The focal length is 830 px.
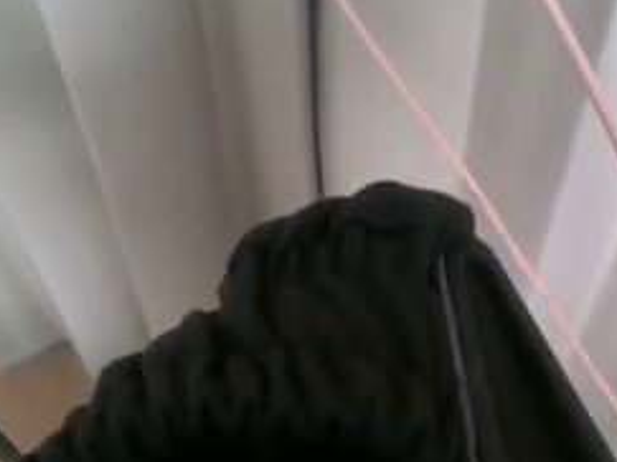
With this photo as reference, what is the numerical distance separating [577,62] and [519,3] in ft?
0.20

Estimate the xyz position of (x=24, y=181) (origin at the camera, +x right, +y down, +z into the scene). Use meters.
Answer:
(-0.292, -0.050, 0.870)

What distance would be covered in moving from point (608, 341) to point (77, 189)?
612 mm

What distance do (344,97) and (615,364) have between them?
52.6 cm

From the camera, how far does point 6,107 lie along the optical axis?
2.558ft

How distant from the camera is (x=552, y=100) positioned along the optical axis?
0.63 m

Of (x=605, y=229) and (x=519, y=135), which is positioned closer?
(x=519, y=135)

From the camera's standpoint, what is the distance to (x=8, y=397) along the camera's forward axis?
4.643 ft

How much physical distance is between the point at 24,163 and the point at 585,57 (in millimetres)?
547

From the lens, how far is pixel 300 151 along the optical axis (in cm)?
69.1

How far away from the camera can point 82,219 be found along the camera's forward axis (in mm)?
921

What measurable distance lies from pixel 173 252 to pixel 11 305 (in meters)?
0.45

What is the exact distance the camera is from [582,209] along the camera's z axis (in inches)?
29.11

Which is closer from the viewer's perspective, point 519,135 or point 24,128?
point 519,135

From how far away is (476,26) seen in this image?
2.018ft

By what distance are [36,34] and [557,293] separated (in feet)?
1.83

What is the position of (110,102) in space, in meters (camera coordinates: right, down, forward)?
(-0.168, -0.109, 0.722)

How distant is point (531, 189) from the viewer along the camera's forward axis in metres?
0.71

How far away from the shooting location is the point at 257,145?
0.74 meters

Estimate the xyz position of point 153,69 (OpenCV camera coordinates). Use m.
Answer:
(-0.127, -0.133, 0.702)
